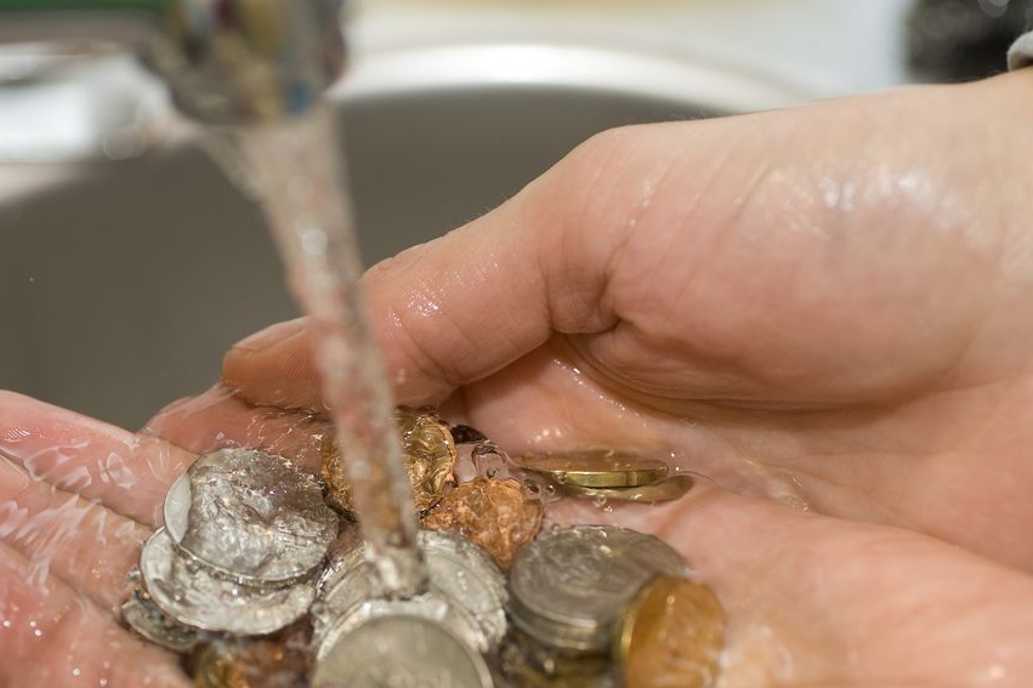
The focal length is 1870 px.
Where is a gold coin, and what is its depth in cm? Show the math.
Pixel: (599, 467)
Endpoints: (520, 465), (668, 472)
Size in pixels = sqrt((668 - 520)^2 + (472 - 465)^2) = 148 px
Actual size: about 2.0 cm
Depth = focal length * actual size / size in pixels = 1870 * 2.0 / 148 = 25.3 cm
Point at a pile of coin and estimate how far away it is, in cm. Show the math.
Pixel: (433, 643)
Endpoints: (126, 606), (722, 610)
Size in pixels = sqrt((722 - 126)^2 + (610 - 606)^2) = 596 px
Actual size: about 7.5 cm
Depth = focal length * actual size / size in pixels = 1870 * 7.5 / 596 = 23.5 cm
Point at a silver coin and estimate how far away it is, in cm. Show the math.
Pixel: (442, 595)
Endpoints: (318, 592), (505, 587)
Size in pixels = sqrt((505 - 318)^2 + (592 - 587)^2) = 187 px
Actual size: about 2.4 cm
Depth = focal length * actual size / size in pixels = 1870 * 2.4 / 187 = 24.0 cm
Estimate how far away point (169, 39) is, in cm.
17.4
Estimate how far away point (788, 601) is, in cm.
23.1
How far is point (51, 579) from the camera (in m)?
0.239
